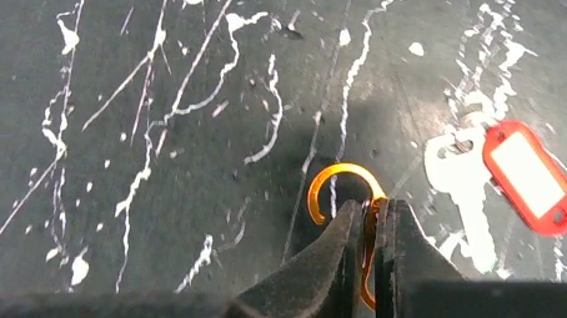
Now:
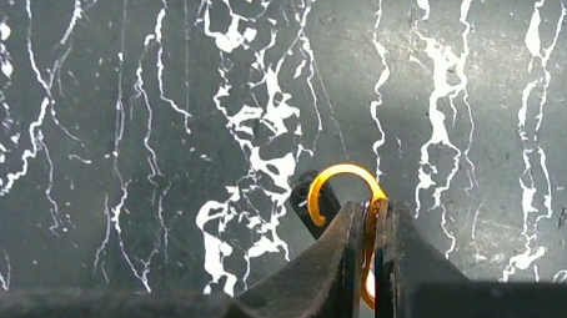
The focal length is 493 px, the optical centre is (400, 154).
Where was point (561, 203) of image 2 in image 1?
out of view
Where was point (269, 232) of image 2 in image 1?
out of view
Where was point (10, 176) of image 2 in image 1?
out of view
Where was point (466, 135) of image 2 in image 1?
out of view
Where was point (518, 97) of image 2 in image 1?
out of view
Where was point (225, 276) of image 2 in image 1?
out of view
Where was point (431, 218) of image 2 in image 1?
out of view
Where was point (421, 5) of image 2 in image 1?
out of view
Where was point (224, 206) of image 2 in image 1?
out of view
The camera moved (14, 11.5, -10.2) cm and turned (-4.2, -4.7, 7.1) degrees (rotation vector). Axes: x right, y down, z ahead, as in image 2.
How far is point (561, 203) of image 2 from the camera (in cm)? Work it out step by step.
Same point in image 1: out of view, so can't triangulate
Estimated depth ≈ 30.7 cm
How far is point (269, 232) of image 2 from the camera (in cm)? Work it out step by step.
Same point in image 1: out of view, so can't triangulate
Estimated depth ≈ 30.6 cm
